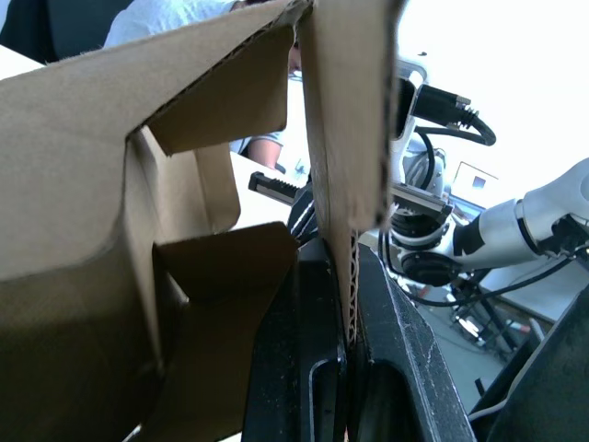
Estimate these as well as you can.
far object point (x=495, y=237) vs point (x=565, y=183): point (x=495, y=237)
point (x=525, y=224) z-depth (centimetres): 33.0
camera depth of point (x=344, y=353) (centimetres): 6.1
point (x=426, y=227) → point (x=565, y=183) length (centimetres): 11.9
